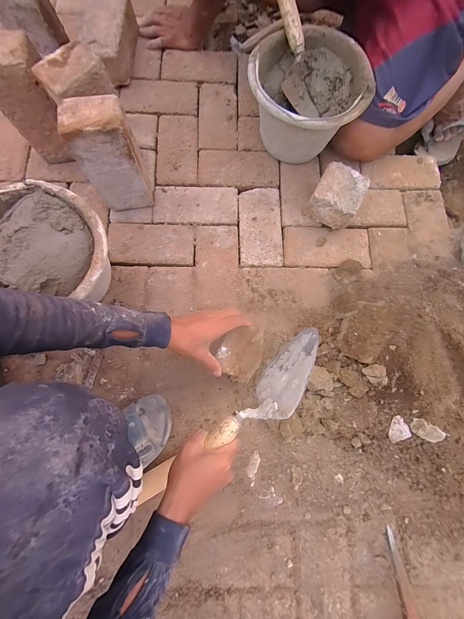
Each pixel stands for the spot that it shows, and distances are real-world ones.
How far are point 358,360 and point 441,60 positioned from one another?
640mm

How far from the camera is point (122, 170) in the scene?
0.512 m

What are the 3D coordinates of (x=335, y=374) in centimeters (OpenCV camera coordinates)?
(21.3, 13.3, 52.3)

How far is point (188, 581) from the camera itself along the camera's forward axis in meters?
0.480

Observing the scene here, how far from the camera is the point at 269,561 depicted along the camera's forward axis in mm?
489

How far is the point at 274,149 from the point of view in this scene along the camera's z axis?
0.632 meters

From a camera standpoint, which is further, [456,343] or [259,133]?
[259,133]

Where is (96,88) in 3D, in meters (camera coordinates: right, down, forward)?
(-0.253, -0.412, 0.477)

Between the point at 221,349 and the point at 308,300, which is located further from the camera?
the point at 308,300

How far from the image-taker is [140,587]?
0.885 ft

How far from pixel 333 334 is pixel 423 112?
1.780ft

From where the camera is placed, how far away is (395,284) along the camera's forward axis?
0.603 m

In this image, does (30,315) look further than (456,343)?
No

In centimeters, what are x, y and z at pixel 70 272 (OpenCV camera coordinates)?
(-29.6, -6.9, 46.9)

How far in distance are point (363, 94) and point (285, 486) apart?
78.9cm

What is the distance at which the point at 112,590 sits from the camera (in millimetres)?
273

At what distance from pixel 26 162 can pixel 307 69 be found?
72.1 centimetres

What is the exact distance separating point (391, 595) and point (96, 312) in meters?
0.732

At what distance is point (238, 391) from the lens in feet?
1.791

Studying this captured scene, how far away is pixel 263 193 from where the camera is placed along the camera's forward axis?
25.54 inches

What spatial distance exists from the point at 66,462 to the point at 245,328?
1.131 feet

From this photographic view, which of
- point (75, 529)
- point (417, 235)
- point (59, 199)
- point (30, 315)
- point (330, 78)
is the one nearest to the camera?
point (75, 529)

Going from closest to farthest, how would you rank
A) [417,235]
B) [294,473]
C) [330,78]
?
[294,473] → [330,78] → [417,235]
